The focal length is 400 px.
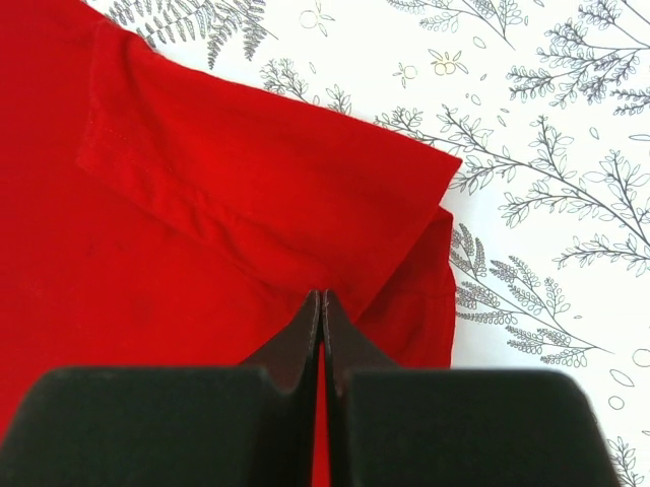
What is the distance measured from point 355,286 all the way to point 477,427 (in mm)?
149

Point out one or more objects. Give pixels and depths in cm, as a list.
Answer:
- folded sleeve cloth (265, 183): 18.2 cm

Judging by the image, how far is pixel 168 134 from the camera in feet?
0.606

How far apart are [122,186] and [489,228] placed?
6.60 inches

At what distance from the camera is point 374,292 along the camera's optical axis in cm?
17.8

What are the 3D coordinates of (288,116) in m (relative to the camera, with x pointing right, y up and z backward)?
(-0.015, 0.056, -0.169)

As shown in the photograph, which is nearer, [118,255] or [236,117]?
[236,117]

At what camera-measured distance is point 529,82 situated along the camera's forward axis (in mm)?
166

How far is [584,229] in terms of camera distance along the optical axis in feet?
0.551

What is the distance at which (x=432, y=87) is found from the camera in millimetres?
172

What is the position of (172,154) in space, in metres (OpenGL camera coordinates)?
(-0.072, 0.044, -0.186)

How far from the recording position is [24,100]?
0.203 meters

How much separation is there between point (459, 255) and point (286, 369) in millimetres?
122

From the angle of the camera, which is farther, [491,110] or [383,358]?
[491,110]

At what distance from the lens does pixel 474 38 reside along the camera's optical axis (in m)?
0.168

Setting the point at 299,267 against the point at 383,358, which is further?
the point at 299,267

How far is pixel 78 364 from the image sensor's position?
212mm

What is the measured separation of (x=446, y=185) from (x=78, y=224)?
18.3cm
